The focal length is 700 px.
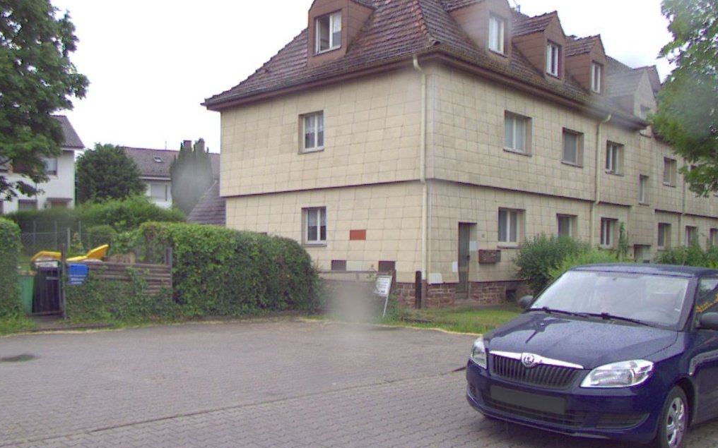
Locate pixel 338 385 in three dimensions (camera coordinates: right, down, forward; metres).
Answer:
(-0.23, 1.72, 7.70)

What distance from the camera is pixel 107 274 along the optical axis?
13.6 m

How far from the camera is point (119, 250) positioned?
15.6 m

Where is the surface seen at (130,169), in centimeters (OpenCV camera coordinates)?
(-1733, -404, 5187)

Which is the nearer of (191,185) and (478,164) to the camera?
(478,164)

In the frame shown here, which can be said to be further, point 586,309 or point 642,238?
point 642,238

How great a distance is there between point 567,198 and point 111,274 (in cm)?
1559

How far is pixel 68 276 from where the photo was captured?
12.9 m

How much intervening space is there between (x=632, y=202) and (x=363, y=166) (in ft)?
44.5

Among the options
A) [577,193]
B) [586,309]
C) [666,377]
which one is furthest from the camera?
[577,193]

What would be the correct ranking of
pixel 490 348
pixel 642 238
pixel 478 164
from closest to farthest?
pixel 490 348, pixel 478 164, pixel 642 238

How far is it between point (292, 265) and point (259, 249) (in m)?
1.13

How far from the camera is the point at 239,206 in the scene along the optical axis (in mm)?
22560

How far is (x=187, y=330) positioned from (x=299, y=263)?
5.35 meters

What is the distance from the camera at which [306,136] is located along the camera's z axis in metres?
20.9

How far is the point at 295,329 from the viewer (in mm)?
14056

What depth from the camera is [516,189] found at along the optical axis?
21.3 m

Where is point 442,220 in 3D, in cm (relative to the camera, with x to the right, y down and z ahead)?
(206, -6, 1827)

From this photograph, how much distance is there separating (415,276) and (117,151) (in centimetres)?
3972

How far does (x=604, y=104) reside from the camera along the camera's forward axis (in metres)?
24.6

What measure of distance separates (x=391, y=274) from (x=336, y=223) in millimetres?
3389

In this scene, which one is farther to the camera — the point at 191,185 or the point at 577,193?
the point at 191,185

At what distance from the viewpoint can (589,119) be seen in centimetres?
2481
